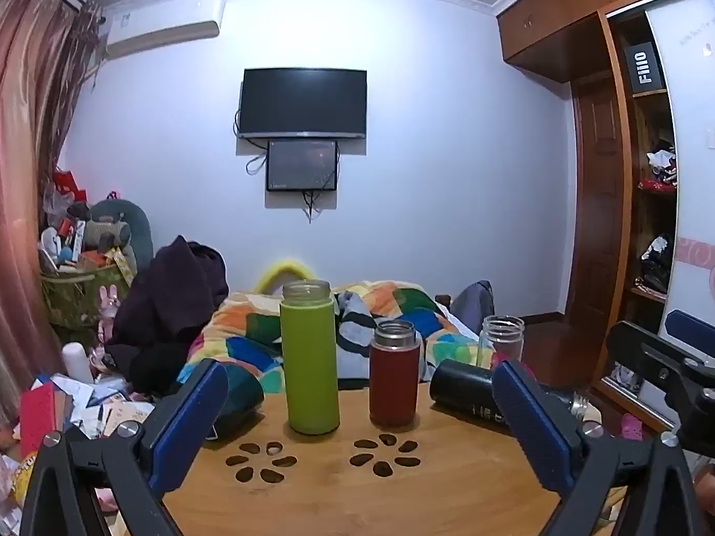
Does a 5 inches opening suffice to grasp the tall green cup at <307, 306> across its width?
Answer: Yes.
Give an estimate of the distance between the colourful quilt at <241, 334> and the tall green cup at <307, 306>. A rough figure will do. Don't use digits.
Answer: Twenty-four inches.
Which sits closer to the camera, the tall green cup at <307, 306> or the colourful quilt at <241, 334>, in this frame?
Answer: The tall green cup.
